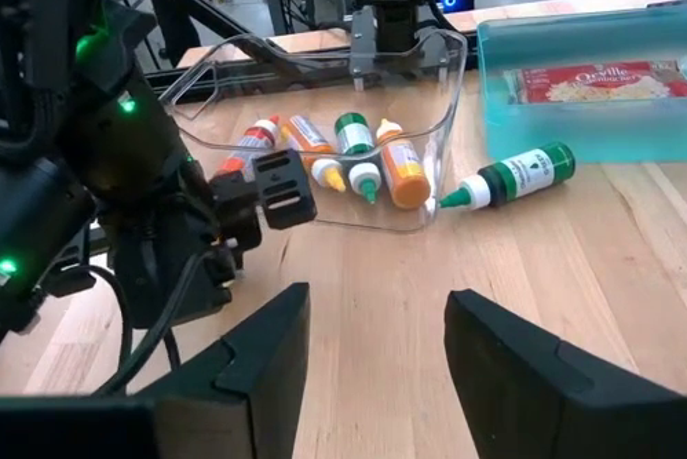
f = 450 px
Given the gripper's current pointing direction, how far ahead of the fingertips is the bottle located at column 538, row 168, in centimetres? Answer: 27.1cm
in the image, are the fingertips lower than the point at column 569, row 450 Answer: no
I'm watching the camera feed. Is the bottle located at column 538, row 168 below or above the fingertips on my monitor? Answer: above
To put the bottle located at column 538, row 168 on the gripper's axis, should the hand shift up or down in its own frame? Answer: down
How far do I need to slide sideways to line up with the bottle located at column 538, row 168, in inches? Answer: right by 6.1in
